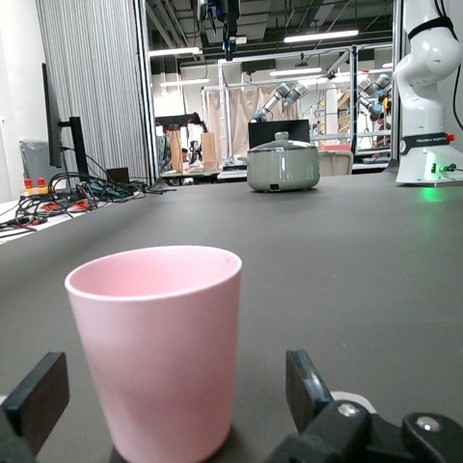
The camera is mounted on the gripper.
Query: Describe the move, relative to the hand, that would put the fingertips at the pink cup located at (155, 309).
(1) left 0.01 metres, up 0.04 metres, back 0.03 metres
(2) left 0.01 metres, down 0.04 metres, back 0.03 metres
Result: (1)
